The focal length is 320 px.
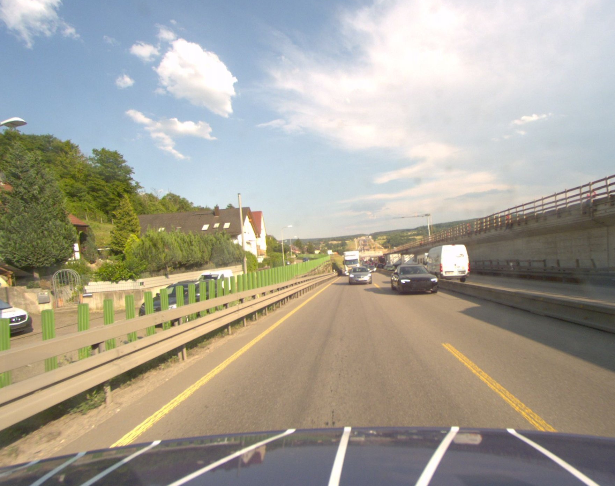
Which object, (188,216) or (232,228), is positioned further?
(188,216)

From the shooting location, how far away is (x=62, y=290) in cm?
1984

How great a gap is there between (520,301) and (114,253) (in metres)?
39.3

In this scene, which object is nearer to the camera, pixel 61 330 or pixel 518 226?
pixel 61 330

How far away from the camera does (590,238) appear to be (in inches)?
754

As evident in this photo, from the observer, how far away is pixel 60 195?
21851 millimetres

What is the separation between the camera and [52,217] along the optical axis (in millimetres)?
20286

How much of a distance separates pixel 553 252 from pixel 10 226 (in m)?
35.4

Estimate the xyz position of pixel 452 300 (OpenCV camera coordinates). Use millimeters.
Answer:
(6110, 2407, 12358)

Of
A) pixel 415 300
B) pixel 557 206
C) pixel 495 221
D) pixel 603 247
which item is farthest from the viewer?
pixel 495 221

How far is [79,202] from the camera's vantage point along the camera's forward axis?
63.6 metres

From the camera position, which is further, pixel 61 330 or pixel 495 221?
pixel 495 221

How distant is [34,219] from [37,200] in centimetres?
119

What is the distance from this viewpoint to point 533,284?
1742 cm

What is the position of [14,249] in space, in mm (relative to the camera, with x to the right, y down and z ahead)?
(-14871, 472, 18645)

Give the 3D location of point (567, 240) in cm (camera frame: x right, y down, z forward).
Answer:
(1952, -18, 2147)

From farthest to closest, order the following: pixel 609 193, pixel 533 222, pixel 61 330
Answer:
pixel 533 222 > pixel 609 193 > pixel 61 330

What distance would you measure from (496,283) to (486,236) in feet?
53.5

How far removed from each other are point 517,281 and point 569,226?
543 centimetres

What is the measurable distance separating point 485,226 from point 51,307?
122ft

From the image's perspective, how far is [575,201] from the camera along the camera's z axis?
19170 mm

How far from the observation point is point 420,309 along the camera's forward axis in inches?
410

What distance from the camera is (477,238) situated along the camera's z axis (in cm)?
3595
